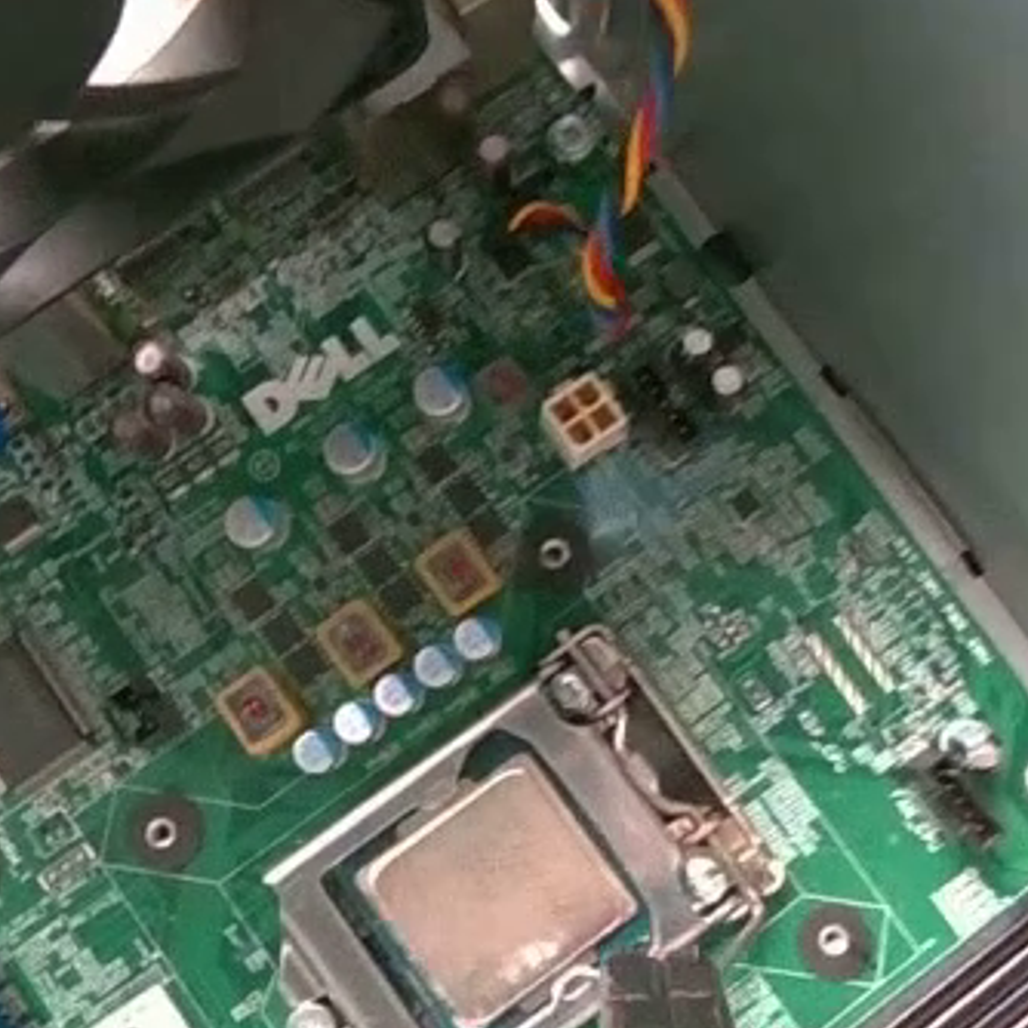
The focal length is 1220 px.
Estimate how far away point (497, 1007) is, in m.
0.184
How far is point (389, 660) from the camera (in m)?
0.187
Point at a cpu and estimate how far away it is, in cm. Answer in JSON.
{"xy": [484, 894], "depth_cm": 18.5}
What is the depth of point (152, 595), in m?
0.193
